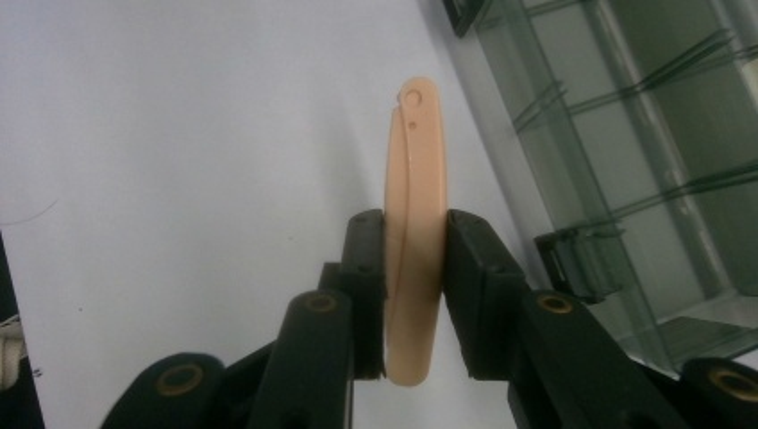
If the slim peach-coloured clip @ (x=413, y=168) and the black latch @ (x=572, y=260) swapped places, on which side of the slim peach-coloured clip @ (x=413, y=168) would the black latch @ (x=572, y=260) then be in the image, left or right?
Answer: left
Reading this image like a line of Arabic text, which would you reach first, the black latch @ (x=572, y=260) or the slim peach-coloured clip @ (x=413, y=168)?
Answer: the black latch
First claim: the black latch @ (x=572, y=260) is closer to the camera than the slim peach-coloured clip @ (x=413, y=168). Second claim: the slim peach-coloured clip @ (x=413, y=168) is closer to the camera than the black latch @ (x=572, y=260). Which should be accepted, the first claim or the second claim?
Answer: the second claim
